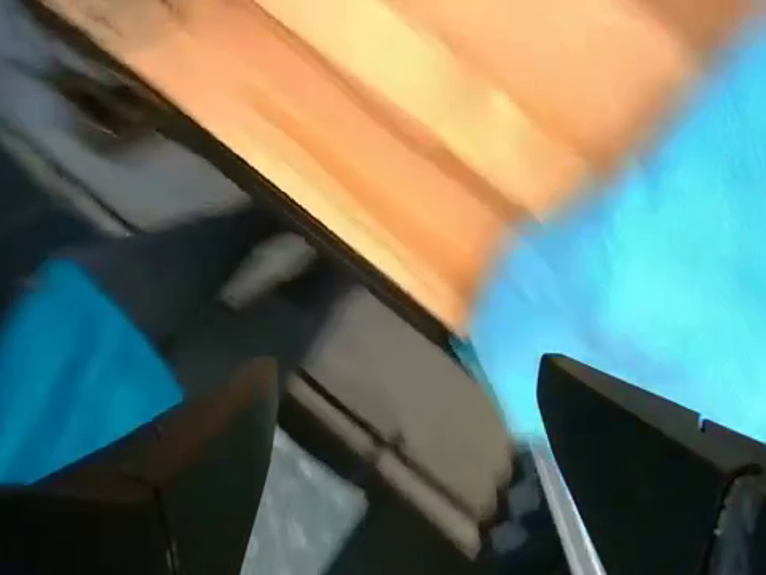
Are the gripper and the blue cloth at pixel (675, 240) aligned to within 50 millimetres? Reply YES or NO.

NO

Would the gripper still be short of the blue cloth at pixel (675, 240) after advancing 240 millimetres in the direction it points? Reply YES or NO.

NO

